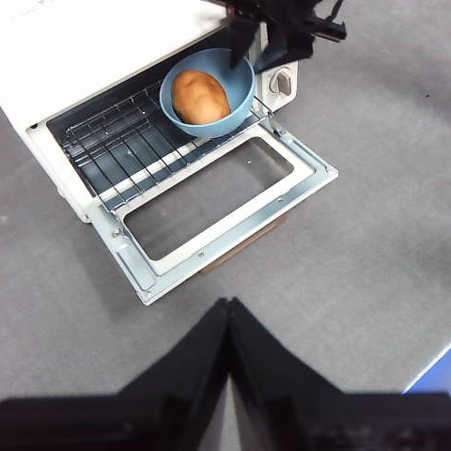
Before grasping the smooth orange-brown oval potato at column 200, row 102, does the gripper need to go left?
yes

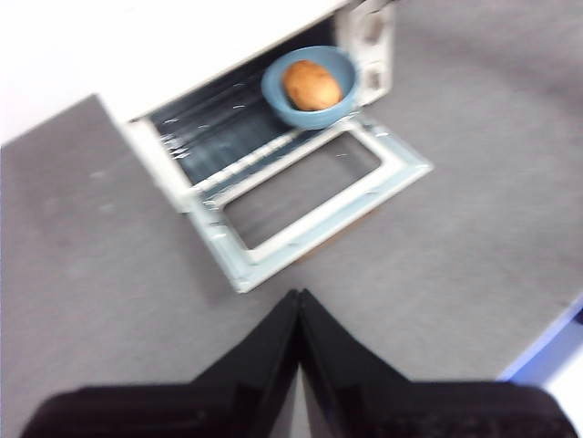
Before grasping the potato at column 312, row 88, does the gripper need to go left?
no

